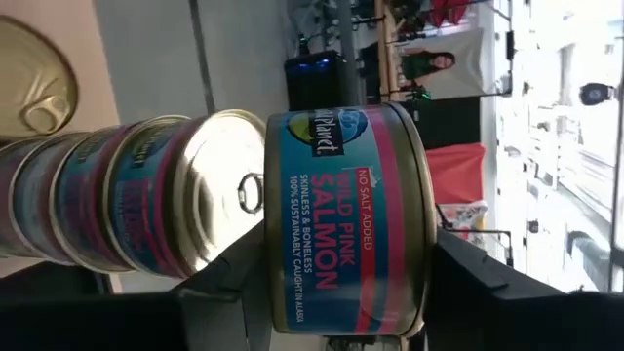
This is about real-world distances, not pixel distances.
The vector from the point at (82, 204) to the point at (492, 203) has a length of 5.14 metres.
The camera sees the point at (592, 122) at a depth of 3.55 metres.
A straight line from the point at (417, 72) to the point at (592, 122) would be 2.04 metres long.
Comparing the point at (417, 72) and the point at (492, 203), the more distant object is the point at (492, 203).
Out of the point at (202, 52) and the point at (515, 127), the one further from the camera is the point at (515, 127).
